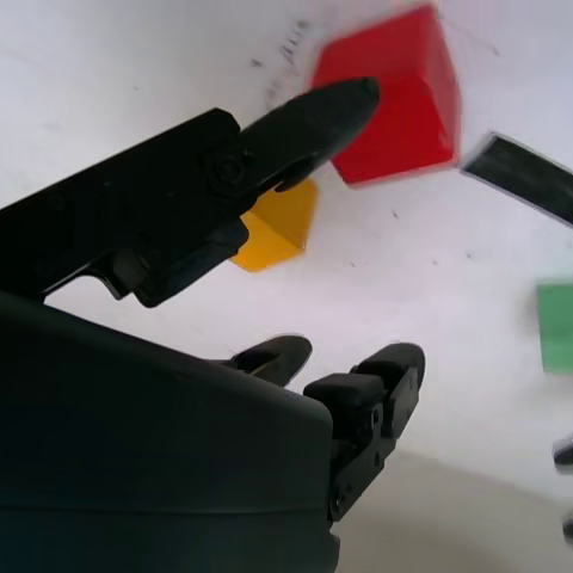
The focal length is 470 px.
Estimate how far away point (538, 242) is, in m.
0.284
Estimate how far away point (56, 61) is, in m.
0.251
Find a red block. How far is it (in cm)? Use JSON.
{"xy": [411, 134], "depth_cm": 17.6}
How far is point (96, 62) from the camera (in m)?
0.245
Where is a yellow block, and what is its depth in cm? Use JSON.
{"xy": [278, 221], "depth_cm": 25.1}
